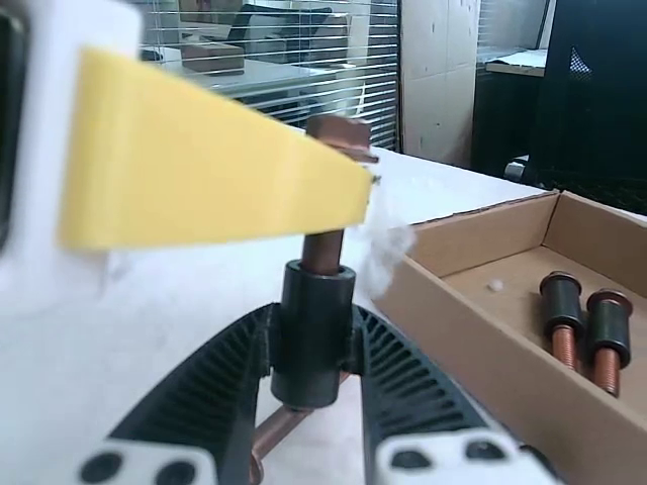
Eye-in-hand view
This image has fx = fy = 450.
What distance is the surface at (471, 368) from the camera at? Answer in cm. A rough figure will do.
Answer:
21
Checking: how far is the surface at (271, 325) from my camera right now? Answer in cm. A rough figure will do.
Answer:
12
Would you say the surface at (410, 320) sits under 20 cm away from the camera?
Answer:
Nope
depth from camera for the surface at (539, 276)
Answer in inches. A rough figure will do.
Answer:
11
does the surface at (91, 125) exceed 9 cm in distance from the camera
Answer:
Nope
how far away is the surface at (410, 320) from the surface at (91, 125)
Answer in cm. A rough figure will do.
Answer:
20
